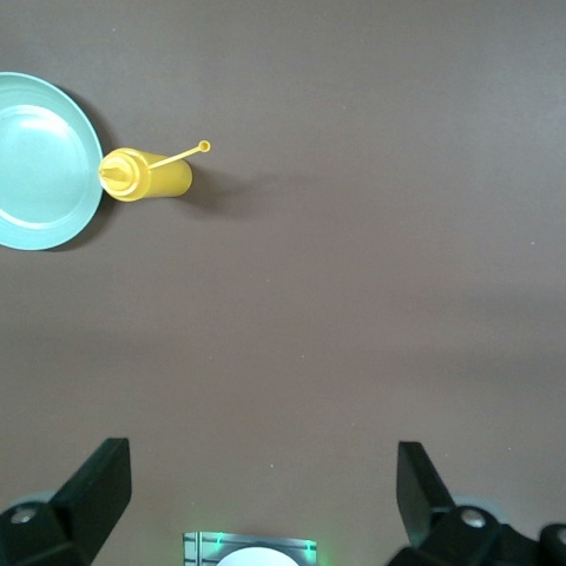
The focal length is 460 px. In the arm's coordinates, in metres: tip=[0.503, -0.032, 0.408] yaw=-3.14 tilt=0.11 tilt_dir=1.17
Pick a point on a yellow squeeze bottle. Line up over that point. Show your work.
Yellow squeeze bottle: pixel (147, 176)
Going straight down, the gripper lands at: (299, 262)
Offset right in the picture ≈ -0.136 m
Offset up in the picture ≈ 0.103 m
Picture right, in the arm's axes = (cos(yaw), sin(yaw)) = (cos(-3.14), sin(-3.14)) = (-1.000, -0.002)
Picture up, in the arm's axes = (-sin(yaw), cos(yaw)) = (0.002, -1.000)
Move = offset right × picture right + offset up × picture up = -0.136 × (-1.000, -0.002) + 0.103 × (0.002, -1.000) = (0.136, -0.103) m
Target = tip + move = (0.503, -0.032) + (0.136, -0.103) = (0.639, -0.135) m
Length of the move = √(0.136² + (-0.103)²) = 0.171 m
Lined up before the move (within 0.02 m)? 0.171 ≥ 0.02, so no
